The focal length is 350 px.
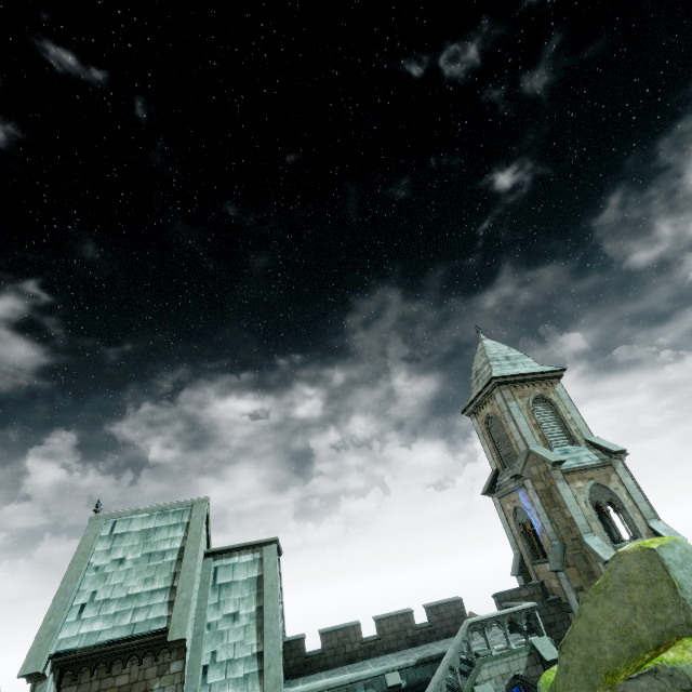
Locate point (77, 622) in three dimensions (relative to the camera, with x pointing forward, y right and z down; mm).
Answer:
(13562, -10532, 10829)

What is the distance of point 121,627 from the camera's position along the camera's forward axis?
13.4 m

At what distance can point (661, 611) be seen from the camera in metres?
6.32

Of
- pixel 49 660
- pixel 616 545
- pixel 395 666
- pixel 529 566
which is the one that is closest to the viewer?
pixel 49 660

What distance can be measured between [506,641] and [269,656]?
10.9 m

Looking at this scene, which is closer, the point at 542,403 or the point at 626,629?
the point at 626,629

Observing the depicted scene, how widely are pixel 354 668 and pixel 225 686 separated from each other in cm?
757

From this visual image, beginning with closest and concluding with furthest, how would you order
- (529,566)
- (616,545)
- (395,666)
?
(395,666) < (616,545) < (529,566)

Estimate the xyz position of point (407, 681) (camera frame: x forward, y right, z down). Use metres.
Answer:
(15.80, 2.79, 15.33)

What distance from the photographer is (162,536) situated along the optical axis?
54.5 feet

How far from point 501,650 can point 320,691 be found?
812 centimetres

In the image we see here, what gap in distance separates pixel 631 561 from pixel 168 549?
57.5 feet

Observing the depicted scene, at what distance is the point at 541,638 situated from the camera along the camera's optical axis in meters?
15.3

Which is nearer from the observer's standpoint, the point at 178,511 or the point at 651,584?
the point at 651,584

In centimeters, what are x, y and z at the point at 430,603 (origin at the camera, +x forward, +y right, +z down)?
(2100, 515, 1565)

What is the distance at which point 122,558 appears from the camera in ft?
51.7

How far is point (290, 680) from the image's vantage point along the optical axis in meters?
17.8

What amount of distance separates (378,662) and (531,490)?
40.2ft

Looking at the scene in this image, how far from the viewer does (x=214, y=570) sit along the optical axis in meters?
16.6

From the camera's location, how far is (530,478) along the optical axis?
66.3 feet

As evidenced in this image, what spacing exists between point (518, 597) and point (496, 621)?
3942mm

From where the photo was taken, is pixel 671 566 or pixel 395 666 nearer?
pixel 671 566

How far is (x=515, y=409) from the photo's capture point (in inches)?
899
